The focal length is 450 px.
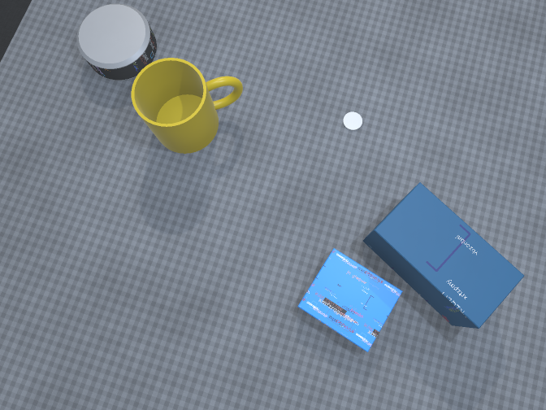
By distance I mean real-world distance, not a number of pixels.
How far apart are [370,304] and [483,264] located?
114 millimetres

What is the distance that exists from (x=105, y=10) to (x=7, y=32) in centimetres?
119.4

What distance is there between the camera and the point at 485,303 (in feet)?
1.321

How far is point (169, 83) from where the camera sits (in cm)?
50.4

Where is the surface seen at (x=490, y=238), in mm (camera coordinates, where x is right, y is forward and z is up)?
(242, 487, -38)

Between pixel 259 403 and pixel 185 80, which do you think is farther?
pixel 185 80

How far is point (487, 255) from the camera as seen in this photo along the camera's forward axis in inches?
16.23

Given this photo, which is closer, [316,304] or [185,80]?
[316,304]

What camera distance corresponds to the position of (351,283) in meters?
0.454

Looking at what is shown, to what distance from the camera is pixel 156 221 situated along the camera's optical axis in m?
0.506

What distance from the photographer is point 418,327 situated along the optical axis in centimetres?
46.9

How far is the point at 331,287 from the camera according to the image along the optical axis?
0.454 m

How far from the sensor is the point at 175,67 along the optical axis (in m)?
0.476

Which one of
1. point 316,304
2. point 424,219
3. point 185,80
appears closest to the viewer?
point 424,219

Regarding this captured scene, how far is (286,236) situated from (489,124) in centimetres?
27.4

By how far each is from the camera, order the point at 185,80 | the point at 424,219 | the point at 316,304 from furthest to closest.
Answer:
the point at 185,80
the point at 316,304
the point at 424,219

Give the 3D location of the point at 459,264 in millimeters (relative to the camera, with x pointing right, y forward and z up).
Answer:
(175, 412, -56)

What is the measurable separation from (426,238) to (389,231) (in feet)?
0.118

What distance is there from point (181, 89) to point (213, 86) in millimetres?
72

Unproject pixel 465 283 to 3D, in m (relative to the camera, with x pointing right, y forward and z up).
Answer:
(0.179, 0.408, -0.073)

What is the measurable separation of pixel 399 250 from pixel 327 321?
0.103 m

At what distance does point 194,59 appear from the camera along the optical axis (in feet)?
1.804
